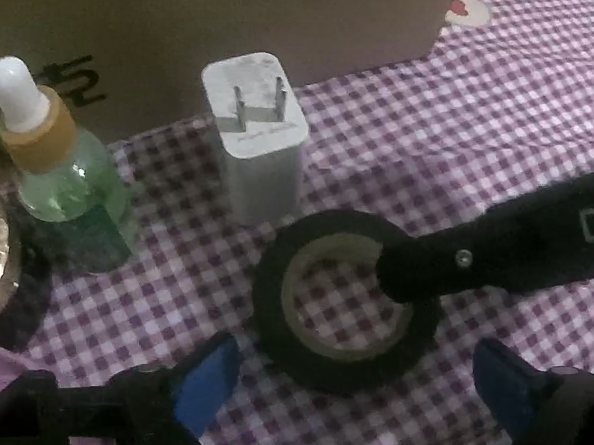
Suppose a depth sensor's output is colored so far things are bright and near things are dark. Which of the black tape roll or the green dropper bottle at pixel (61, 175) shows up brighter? The black tape roll
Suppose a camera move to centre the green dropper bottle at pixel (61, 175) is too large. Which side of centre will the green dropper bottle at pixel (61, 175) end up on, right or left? Right
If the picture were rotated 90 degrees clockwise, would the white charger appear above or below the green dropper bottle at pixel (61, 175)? Below
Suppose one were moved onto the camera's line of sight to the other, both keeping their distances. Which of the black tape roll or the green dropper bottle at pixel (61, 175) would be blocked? The black tape roll
